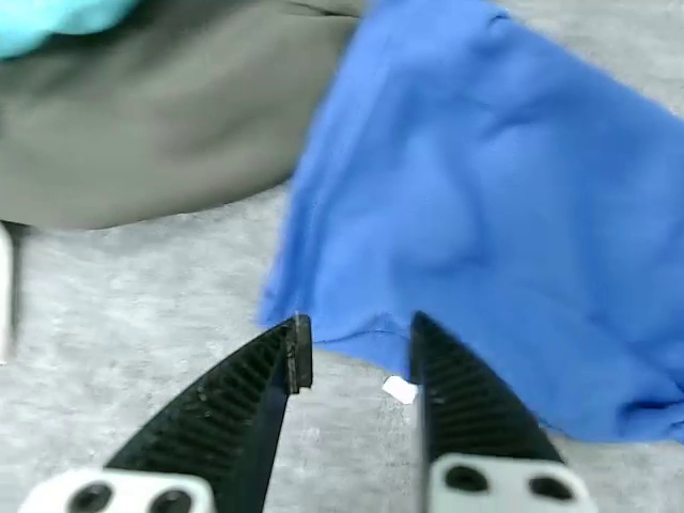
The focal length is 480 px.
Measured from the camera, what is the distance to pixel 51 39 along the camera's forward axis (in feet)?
0.617

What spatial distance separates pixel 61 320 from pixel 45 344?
0.041ft

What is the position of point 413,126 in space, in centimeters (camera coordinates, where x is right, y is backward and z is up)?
(3.4, -20.2, 5.1)

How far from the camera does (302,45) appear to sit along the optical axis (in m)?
0.193

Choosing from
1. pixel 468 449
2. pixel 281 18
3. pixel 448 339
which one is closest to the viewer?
pixel 468 449

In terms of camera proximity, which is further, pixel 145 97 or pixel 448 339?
pixel 145 97

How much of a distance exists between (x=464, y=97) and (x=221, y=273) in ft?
0.408

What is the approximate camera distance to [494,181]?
207 mm

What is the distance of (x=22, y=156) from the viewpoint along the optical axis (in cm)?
19.0

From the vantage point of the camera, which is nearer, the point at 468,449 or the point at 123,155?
the point at 468,449

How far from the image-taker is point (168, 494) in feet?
0.234

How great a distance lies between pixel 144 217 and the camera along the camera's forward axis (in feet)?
0.646

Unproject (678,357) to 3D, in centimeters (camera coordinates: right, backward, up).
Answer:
(15.6, -21.9, -4.8)

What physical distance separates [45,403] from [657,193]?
27.7 cm

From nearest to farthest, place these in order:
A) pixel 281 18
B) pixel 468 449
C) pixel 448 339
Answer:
pixel 468 449 < pixel 448 339 < pixel 281 18

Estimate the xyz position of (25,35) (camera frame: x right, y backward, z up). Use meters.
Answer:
(-0.112, -0.178, 0.079)

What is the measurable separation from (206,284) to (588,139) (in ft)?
0.566

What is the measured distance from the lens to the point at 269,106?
0.197 meters

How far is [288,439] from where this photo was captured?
0.214m

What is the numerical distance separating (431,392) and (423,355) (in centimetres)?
1.4

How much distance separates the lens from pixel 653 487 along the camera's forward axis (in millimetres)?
230

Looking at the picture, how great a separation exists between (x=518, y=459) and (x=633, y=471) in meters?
0.199
